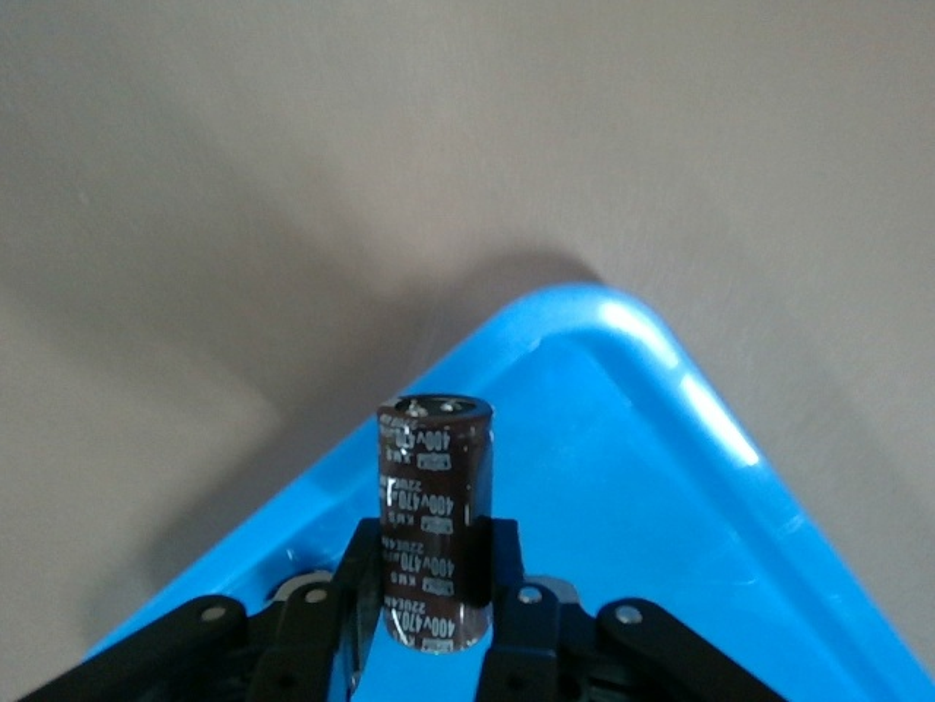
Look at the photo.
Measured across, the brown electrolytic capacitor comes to 0.025 m.
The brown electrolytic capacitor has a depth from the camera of 0.132 m.
